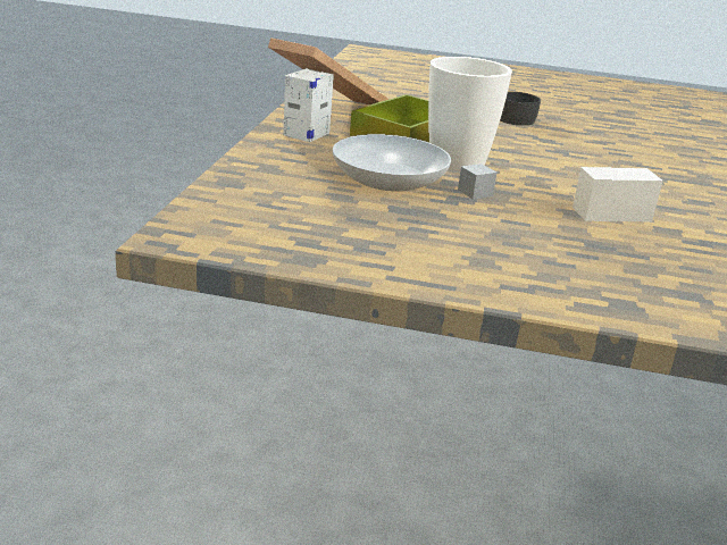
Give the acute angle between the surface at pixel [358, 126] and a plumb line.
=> About 0 degrees
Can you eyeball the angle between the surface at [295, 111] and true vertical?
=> About 0 degrees
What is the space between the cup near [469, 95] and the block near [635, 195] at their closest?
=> About 129 mm
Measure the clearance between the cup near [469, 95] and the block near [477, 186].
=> About 50 mm
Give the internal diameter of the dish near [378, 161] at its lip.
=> About 131 mm
